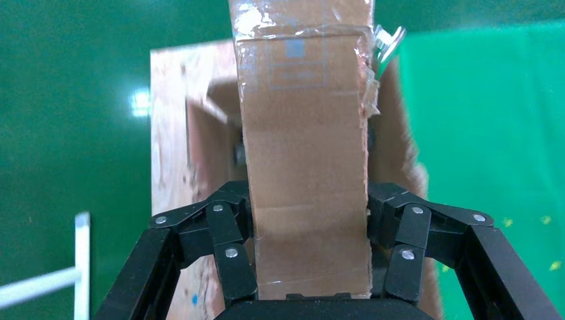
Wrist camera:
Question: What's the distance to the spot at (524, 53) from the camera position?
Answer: 19.5 inches

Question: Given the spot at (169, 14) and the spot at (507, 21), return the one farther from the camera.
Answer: The spot at (169, 14)

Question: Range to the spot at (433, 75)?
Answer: 20.1 inches

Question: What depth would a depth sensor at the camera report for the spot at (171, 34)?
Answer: 24.0 inches

